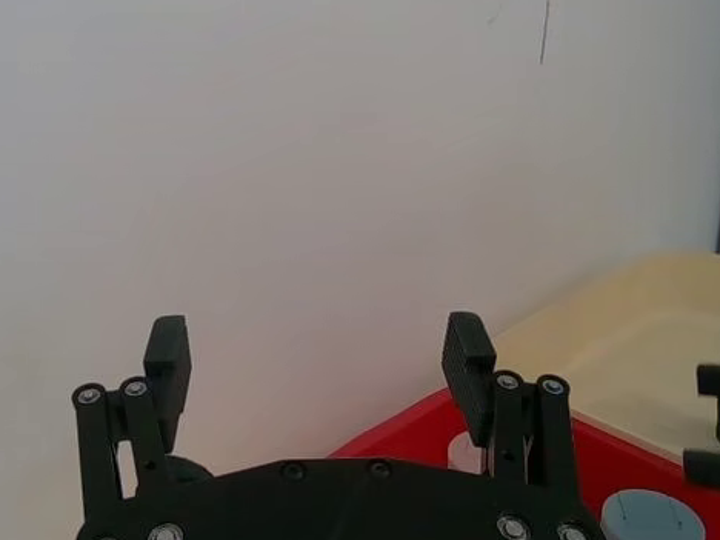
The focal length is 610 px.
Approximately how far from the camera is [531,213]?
2.078ft

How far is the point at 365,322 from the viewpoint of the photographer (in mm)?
518

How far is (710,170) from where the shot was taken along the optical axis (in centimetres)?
84.3

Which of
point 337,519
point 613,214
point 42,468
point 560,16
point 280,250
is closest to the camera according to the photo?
point 337,519

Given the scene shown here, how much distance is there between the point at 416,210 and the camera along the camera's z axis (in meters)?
0.526

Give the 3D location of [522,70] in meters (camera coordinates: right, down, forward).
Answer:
(0.146, -0.181, 0.563)

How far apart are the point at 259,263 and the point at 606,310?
46.3 cm

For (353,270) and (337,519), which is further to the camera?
(353,270)

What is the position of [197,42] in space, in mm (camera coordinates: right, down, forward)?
(-99, -139, 364)

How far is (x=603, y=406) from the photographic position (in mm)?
639

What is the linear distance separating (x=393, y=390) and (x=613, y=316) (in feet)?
1.046

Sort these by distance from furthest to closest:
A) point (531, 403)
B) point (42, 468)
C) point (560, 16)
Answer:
point (560, 16) → point (42, 468) → point (531, 403)

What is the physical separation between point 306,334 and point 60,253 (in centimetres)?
20.0

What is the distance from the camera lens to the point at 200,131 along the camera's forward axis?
1.246ft

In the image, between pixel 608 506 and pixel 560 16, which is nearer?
pixel 608 506

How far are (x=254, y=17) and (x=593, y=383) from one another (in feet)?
1.698

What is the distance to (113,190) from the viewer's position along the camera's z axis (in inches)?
13.88

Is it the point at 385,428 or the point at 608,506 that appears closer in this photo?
the point at 608,506

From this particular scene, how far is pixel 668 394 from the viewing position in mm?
646

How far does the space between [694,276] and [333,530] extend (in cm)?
76.2

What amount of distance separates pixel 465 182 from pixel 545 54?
145 millimetres

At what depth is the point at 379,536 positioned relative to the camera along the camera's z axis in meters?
0.107

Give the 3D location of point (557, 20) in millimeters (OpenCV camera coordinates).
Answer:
(181, -230, 575)
